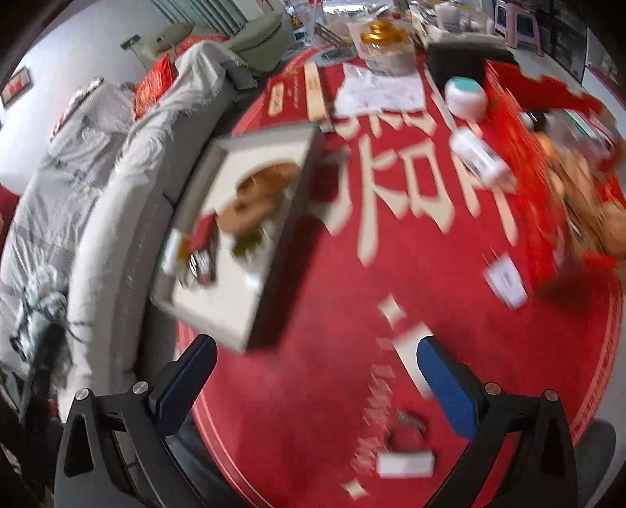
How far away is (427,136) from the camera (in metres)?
0.27

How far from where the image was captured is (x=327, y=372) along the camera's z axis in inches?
8.72

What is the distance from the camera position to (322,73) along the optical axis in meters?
0.41

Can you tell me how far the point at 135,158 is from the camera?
740 millimetres

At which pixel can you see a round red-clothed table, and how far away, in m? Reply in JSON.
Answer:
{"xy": [352, 313], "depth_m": 0.232}

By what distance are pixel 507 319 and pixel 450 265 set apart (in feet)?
0.26

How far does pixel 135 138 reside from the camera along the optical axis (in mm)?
786

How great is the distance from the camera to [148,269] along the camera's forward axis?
2.758 ft

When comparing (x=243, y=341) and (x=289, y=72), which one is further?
(x=289, y=72)

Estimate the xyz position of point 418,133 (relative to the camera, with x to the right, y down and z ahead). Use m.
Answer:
(0.140, -0.184, 0.273)

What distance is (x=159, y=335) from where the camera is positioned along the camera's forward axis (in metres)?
0.94

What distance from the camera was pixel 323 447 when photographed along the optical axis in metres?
0.19

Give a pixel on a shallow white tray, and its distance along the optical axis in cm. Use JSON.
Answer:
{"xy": [204, 313], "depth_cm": 29.7}

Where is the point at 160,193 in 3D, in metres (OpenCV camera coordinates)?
(-0.672, -0.322, 0.856)

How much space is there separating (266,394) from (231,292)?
131mm

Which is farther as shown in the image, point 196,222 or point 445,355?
point 196,222

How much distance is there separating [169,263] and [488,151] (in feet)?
1.43

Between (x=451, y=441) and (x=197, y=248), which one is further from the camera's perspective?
(x=197, y=248)

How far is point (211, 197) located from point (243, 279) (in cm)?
17.3
